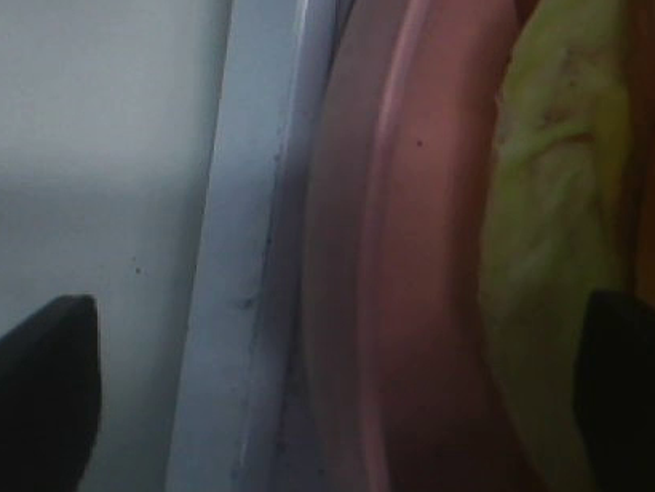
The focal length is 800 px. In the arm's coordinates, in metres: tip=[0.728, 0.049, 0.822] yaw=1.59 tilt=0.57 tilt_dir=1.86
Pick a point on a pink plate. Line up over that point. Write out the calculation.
Pink plate: at (409, 256)
Spot straight below the gripper: (264, 294)
Gap right in the picture ≈ 0.022 m
Gap up in the picture ≈ 0.008 m
Picture right, in the arm's axes = (cos(yaw), sin(yaw)) = (cos(1.59), sin(1.59)) = (-0.019, 1.000)
Picture up, in the arm's axes = (-sin(yaw), cos(yaw)) = (-1.000, -0.019)
Move = gap right × picture right + gap up × picture up = 0.022 × (-0.019, 1.000) + 0.008 × (-1.000, -0.019) = (-0.008, 0.022) m
Goal = tip + move = (0.728, 0.049) + (-0.008, 0.022) = (0.720, 0.071) m
Length of the move = √((-0.008)² + 0.022²) = 0.023 m
Lined up before moving (within 0.02 m)? 0.023 ≥ 0.02, so no
